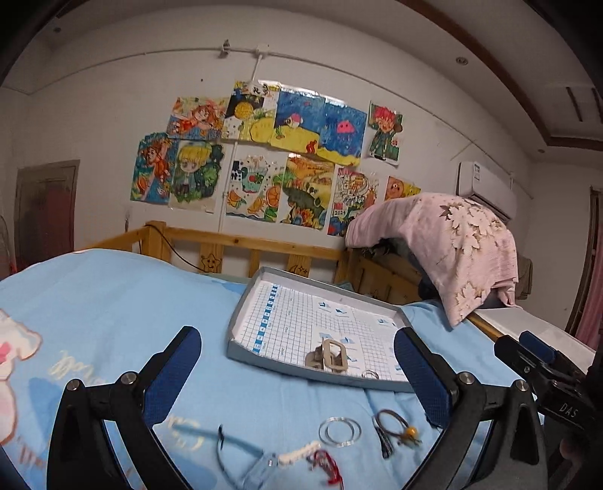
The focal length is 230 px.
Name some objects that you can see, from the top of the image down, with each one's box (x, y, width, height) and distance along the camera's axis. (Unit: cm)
1. colorful drawing: [222, 81, 58, 62]; 98.2 cm
2. colorful drawing: [270, 87, 55, 66]; 104.5 cm
3. colorful drawing: [166, 97, 62, 43]; 93.3 cm
4. colorful drawing: [316, 100, 51, 66]; 110.1 cm
5. colorful drawing: [369, 103, 34, 63]; 116.1 cm
6. colorful drawing: [130, 133, 48, 72]; 95.2 cm
7. colorful drawing: [169, 141, 55, 71]; 101.9 cm
8. colorful drawing: [281, 154, 54, 76]; 114.6 cm
9. colorful drawing: [226, 156, 58, 66]; 110.6 cm
10. colorful drawing: [328, 168, 50, 69]; 120.5 cm
11. colorful drawing: [385, 176, 36, 25]; 124.6 cm
12. pink floral cloth: [346, 193, 172, 133]; 50.6 cm
13. brown hair tie: [375, 409, 46, 37]; 21.8 cm

